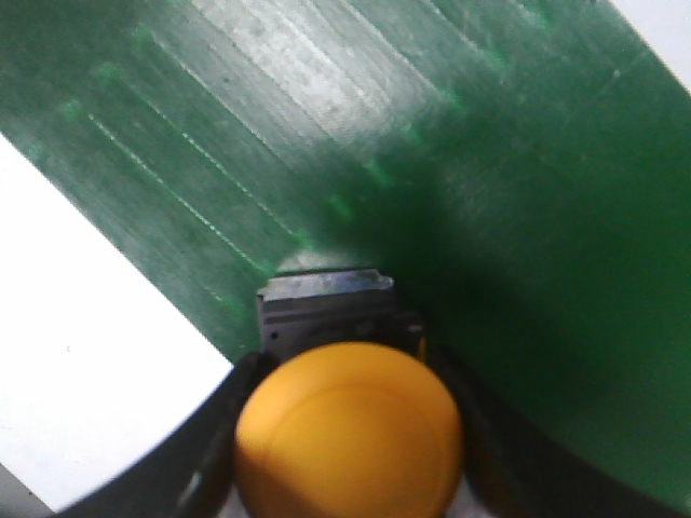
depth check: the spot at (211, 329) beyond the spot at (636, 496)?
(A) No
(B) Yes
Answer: B
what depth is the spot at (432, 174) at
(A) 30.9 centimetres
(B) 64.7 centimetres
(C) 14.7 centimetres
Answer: C
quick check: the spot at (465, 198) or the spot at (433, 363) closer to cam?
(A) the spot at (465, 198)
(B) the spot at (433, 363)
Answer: B
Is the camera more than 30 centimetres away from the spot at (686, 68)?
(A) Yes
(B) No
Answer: B
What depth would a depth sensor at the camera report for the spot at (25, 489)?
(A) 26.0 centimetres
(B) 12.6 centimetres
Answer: A
